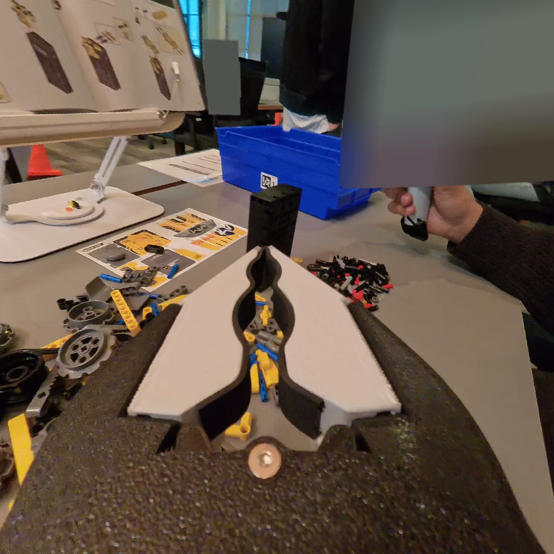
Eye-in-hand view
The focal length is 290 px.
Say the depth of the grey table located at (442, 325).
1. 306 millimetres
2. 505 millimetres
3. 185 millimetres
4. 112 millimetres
1
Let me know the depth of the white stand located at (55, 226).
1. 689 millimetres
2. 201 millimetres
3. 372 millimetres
3
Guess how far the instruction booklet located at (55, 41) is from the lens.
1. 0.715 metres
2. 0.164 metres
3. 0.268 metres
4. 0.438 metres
3
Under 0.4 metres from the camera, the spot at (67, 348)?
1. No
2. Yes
2
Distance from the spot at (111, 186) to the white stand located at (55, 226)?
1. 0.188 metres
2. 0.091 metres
1
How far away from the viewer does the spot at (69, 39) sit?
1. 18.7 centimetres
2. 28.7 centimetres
2
